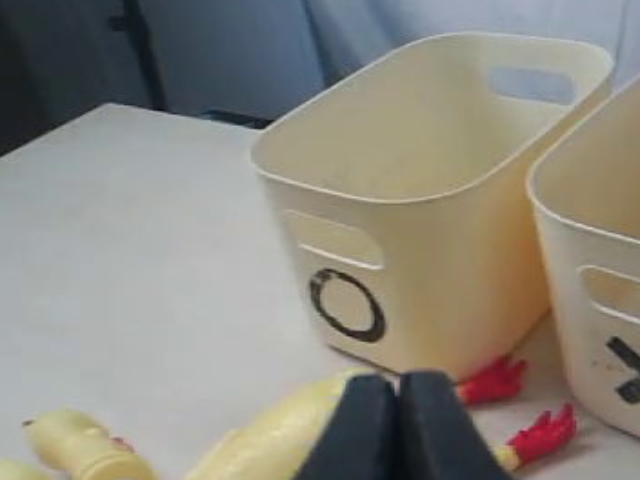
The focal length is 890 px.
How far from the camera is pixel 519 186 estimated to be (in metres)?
0.512

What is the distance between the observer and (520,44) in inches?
25.92

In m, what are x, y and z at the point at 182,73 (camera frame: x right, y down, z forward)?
(-0.250, -0.305, 1.655)

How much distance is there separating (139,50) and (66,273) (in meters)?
0.516

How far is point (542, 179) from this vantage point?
1.580ft

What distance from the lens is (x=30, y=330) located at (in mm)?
730

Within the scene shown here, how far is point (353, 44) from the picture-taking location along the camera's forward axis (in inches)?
46.87

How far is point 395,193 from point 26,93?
5.405ft

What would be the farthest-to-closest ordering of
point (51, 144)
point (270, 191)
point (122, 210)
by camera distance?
1. point (51, 144)
2. point (122, 210)
3. point (270, 191)

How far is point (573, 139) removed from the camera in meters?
0.507

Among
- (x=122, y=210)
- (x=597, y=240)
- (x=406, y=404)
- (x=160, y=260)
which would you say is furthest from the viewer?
(x=122, y=210)

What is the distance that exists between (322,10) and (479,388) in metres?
0.767

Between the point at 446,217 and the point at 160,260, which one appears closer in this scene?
the point at 446,217

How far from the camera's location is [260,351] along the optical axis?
25.13 inches

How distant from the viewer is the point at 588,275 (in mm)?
448

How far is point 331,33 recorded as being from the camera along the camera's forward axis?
3.946 ft

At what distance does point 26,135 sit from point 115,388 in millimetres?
1628

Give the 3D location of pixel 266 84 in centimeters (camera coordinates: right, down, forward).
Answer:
(-9.0, -26.1, 150.3)

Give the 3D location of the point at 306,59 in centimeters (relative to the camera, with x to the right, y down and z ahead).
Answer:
(-2.1, -28.3, 139.5)

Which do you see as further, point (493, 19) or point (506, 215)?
point (493, 19)

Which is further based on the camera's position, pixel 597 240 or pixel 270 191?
pixel 270 191

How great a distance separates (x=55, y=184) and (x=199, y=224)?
8.80 inches

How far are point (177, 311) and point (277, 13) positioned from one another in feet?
2.588
